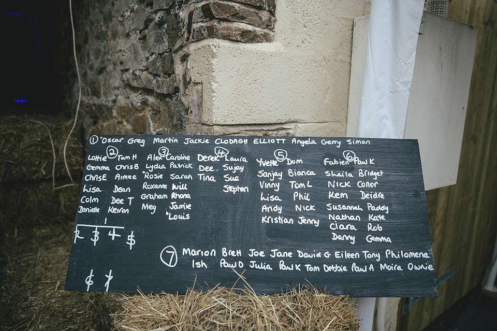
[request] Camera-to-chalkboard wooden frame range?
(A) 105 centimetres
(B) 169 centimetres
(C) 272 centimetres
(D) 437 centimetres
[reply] A
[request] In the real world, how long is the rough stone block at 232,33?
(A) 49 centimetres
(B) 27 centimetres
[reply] B
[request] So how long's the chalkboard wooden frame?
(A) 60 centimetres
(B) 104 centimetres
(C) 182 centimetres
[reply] B
